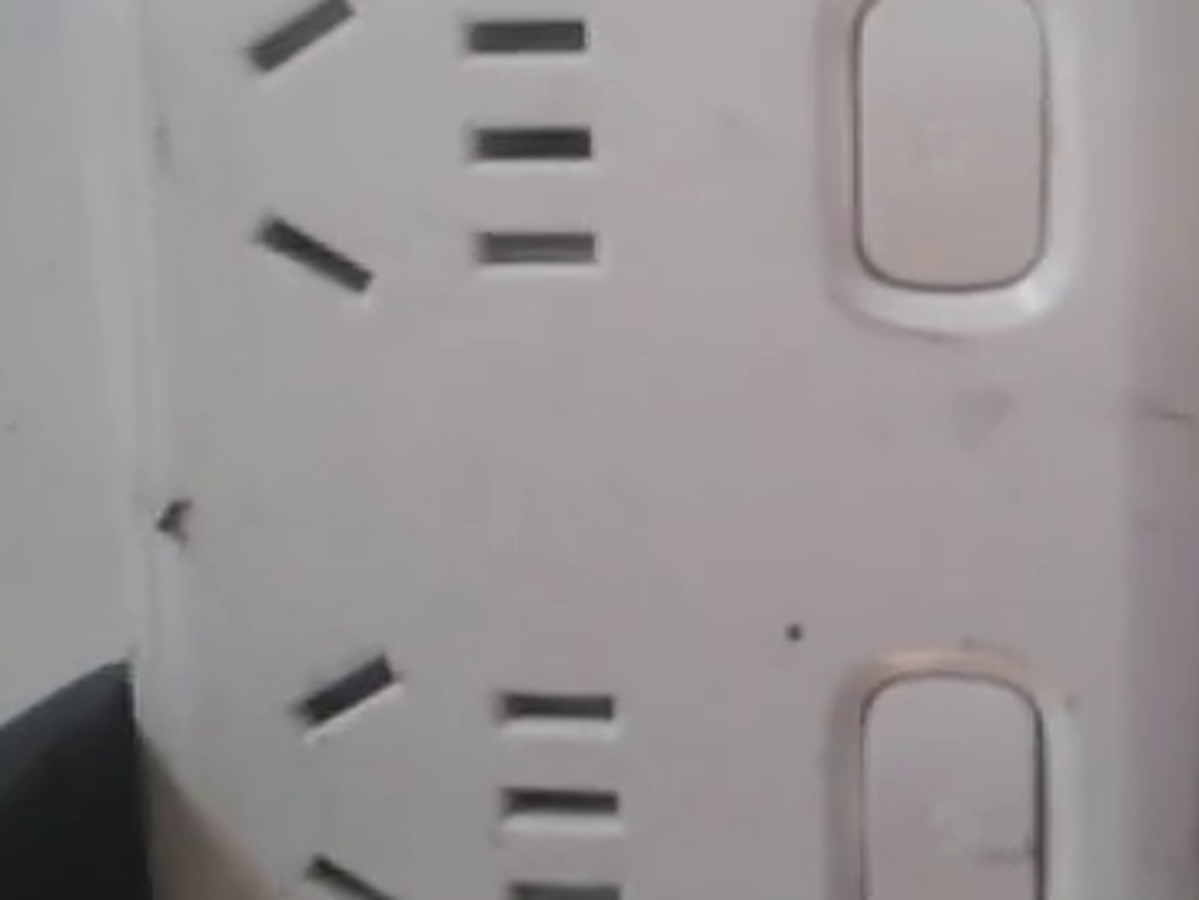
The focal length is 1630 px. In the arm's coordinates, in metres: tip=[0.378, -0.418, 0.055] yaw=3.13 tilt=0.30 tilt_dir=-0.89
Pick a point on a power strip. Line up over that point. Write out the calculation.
Power strip: at (645, 456)
Where the gripper would land: (827, 780)
Gap right in the picture ≈ -0.006 m
Gap up in the picture ≈ 0.028 m
Picture right, in the arm's axes = (cos(yaw), sin(yaw)) = (cos(3.13), sin(3.13)) = (-1.000, 0.012)
Picture up, in the arm's axes = (-sin(yaw), cos(yaw)) = (-0.012, -1.000)
Move = gap right × picture right + gap up × picture up = -0.006 × (-1.000, 0.012) + 0.028 × (-0.012, -1.000) = (0.006, -0.028) m
Goal = tip + move = (0.378, -0.418) + (0.006, -0.028) = (0.384, -0.446) m
Length of the move = √(0.006² + (-0.028)²) = 0.029 m
Lined up already (within 0.02 m)? 0.029 ≥ 0.02, so no
